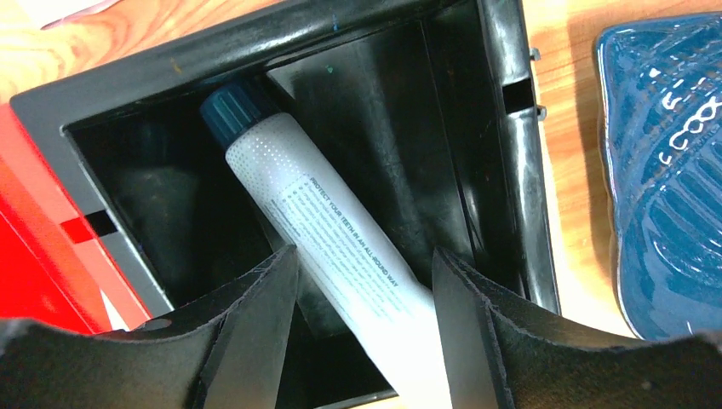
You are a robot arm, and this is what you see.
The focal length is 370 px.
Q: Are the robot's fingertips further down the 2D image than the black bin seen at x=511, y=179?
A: yes
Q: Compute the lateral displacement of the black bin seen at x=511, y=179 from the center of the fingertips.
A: 1.5 inches to the right
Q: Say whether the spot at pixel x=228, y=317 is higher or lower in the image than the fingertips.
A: lower
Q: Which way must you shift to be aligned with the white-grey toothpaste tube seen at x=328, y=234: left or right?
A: left
